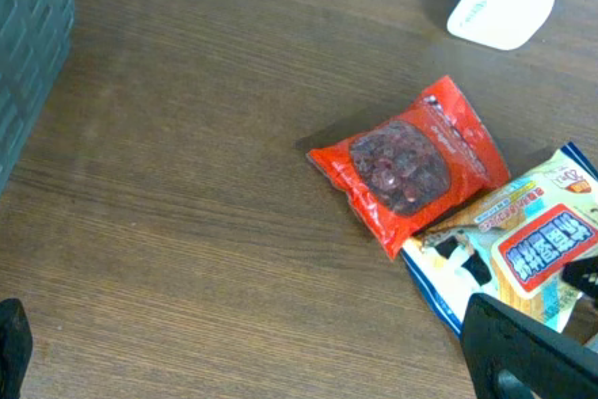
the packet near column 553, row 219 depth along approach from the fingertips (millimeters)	253
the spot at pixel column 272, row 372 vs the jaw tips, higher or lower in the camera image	lower
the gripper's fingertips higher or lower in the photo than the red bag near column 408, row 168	lower
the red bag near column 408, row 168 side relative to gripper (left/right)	right
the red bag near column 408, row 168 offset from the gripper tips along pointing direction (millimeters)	271
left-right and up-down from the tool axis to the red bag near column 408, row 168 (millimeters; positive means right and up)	138, -98
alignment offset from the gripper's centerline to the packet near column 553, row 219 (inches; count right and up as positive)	10.5, -5.4
